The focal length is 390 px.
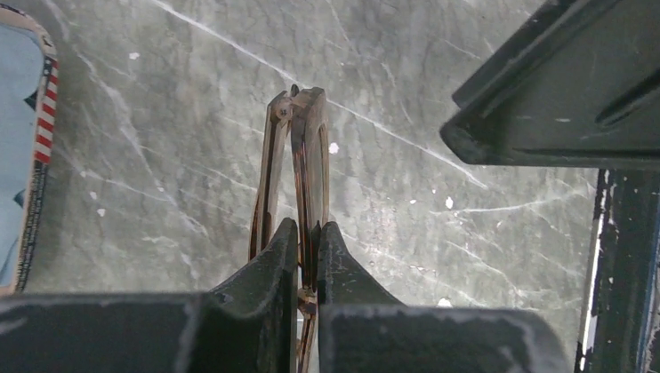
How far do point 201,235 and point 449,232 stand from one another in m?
0.173

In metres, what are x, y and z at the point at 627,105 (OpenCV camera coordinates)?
(0.068, -0.019, 0.086)

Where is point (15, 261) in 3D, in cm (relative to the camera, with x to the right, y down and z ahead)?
(-16.1, 3.8, 19.4)

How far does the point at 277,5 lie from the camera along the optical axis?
23.8 cm

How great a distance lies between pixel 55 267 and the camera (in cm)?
22.1

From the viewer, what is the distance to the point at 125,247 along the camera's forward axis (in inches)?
9.04

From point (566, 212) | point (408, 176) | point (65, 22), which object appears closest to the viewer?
point (65, 22)

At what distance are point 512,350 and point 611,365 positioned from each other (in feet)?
1.312

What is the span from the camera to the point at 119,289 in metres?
0.231

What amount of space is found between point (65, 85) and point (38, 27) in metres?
0.035

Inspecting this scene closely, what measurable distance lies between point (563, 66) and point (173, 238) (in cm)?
21.9

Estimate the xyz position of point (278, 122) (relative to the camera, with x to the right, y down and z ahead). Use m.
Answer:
(-0.015, -0.019, 0.113)

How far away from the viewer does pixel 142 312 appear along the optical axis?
1.32 inches

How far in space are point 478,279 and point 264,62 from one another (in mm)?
219

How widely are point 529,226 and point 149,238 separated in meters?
0.273

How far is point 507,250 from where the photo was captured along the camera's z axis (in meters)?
0.295

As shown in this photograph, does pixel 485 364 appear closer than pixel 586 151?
Yes

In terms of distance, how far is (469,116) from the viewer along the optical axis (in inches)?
3.88

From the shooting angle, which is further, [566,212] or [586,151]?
[566,212]

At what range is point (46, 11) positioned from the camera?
0.684 ft

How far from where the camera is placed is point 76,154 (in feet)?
0.717

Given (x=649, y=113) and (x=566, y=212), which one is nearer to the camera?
(x=649, y=113)

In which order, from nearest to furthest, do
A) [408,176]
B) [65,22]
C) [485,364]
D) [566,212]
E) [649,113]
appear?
1. [485,364]
2. [649,113]
3. [65,22]
4. [408,176]
5. [566,212]
